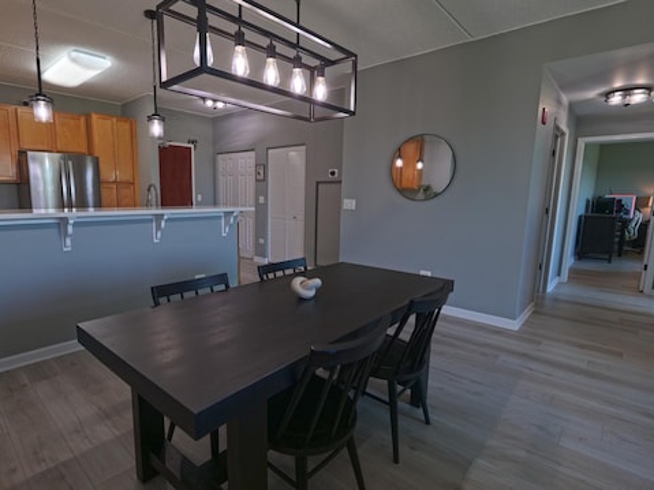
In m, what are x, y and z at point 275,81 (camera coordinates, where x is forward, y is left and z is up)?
(1.86, 0.28, 0.87)

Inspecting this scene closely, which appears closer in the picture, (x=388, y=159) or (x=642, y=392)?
(x=642, y=392)

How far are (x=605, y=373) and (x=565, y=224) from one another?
3224 millimetres

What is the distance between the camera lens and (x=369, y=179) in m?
4.34

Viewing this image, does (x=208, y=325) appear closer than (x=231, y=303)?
Yes

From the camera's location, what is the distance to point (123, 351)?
1.19 meters

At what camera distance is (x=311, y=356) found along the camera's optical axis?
3.77 feet

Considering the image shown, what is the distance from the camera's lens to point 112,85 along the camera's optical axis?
471 cm

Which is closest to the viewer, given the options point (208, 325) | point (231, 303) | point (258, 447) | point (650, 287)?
point (258, 447)

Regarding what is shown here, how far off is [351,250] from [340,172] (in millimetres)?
1269

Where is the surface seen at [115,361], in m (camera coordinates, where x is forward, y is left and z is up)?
(1.16, 0.74, -0.40)

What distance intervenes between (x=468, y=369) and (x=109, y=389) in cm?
255

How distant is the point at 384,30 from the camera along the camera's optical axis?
3278mm

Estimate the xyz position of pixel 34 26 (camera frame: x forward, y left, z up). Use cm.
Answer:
(285, 254, 190)

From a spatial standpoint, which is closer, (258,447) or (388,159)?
(258,447)

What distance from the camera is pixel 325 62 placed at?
207 cm

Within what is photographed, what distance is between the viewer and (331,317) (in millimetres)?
1654

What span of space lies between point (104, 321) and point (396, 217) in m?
3.31

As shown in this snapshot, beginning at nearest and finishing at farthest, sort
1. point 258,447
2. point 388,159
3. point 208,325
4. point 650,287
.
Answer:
point 258,447, point 208,325, point 388,159, point 650,287

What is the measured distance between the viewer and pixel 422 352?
192cm

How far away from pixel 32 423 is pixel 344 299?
74.3 inches

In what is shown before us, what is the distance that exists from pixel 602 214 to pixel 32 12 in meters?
9.15

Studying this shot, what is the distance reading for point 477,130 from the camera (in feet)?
11.9
